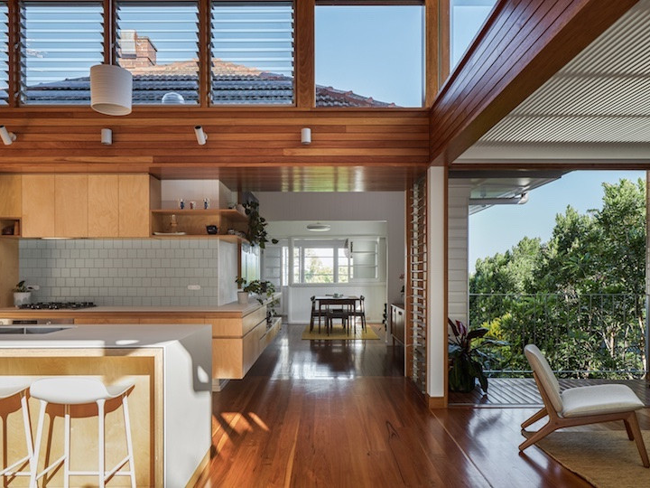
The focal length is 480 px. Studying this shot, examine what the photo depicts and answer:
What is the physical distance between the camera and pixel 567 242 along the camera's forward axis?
375 inches

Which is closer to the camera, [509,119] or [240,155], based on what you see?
[509,119]

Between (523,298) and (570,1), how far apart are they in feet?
25.8

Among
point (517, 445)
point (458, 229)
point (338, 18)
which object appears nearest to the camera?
point (517, 445)

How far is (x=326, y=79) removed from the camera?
5.05m

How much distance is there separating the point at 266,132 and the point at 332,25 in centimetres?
130

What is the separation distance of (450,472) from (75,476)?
2387 mm

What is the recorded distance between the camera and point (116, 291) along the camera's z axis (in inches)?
230

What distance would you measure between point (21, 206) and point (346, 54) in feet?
12.8

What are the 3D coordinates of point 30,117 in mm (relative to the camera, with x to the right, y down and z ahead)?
(-3053, -1305, 4977)

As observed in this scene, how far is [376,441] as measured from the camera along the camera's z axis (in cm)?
381

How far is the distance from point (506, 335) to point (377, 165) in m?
5.44

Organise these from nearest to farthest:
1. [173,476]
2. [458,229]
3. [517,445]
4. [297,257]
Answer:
1. [173,476]
2. [517,445]
3. [458,229]
4. [297,257]

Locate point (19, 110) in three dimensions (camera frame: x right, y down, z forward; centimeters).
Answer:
(-317, -138, 498)

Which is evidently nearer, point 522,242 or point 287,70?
point 287,70

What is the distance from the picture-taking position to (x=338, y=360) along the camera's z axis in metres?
7.04

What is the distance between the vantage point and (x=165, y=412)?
2.66 metres

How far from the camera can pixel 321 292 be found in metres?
11.8

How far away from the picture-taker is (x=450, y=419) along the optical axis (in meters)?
4.38

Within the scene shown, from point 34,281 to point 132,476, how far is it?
13.4ft

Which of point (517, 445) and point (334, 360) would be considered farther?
point (334, 360)

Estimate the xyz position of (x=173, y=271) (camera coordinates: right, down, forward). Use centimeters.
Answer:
(-184, 33, 585)

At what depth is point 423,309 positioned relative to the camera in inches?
206
